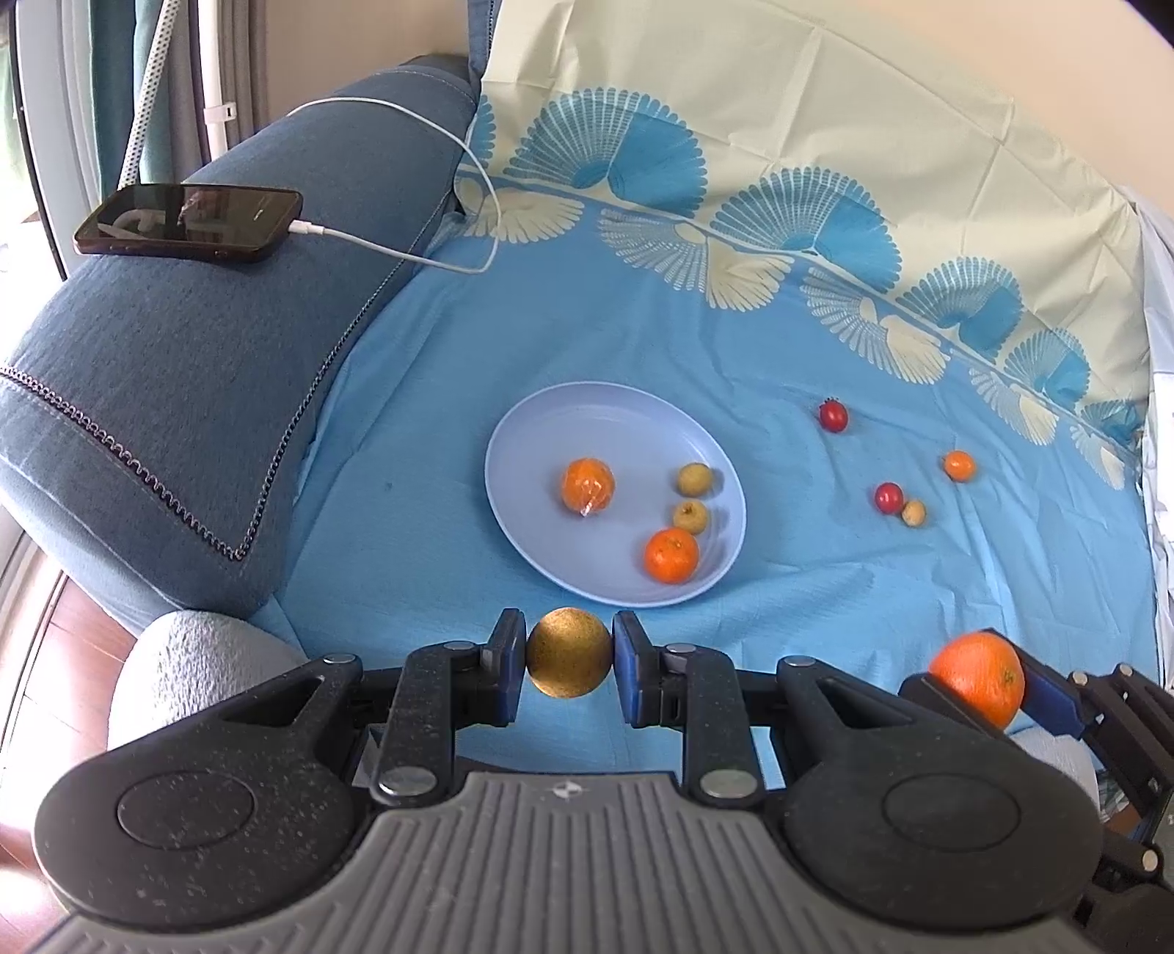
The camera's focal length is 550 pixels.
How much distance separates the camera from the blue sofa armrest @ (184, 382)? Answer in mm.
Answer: Estimated at 228 millimetres.
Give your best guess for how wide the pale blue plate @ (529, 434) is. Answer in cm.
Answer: Roughly 19.6 centimetres.
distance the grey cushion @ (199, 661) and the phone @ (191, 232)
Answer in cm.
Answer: It comes to 24.8 centimetres.
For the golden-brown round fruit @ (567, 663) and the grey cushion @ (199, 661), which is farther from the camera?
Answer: The grey cushion, I'd say.
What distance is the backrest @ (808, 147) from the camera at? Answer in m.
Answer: Close to 0.559 metres.
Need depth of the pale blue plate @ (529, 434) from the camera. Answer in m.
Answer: About 0.408 metres.
